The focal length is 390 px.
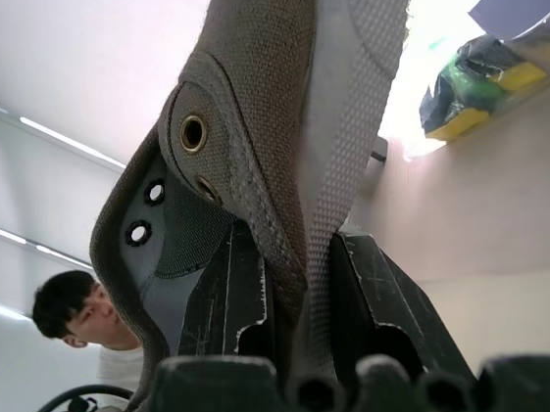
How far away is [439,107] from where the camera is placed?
0.44 metres

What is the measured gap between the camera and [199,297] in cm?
6.5

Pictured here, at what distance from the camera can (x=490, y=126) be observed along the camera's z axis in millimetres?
409

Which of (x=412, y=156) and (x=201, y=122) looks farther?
(x=412, y=156)

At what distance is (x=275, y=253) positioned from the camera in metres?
0.07

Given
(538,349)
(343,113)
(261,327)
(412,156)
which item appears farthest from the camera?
(412,156)

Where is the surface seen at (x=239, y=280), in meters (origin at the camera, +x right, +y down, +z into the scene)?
(-0.006, 0.013, 0.067)

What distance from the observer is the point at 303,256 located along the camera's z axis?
7.5cm

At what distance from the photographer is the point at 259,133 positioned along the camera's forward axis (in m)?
0.08

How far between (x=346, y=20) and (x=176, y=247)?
82 millimetres

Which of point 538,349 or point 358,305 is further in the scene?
point 538,349

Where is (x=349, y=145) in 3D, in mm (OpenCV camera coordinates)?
(16, -13, 83)

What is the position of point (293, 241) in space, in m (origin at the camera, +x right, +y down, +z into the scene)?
(0.004, 0.007, 0.075)

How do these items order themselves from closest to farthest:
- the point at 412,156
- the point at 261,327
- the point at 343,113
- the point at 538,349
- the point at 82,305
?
the point at 261,327
the point at 343,113
the point at 538,349
the point at 412,156
the point at 82,305

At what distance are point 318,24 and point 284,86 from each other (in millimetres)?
16

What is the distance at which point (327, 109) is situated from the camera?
82 mm

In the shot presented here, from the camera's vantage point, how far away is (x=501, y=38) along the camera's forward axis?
246mm

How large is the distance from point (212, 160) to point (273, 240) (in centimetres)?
2.4

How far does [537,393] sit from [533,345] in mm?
260

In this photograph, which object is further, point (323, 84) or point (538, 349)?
point (538, 349)

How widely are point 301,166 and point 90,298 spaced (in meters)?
0.92

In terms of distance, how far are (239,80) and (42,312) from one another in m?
0.97

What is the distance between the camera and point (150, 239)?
0.13 meters
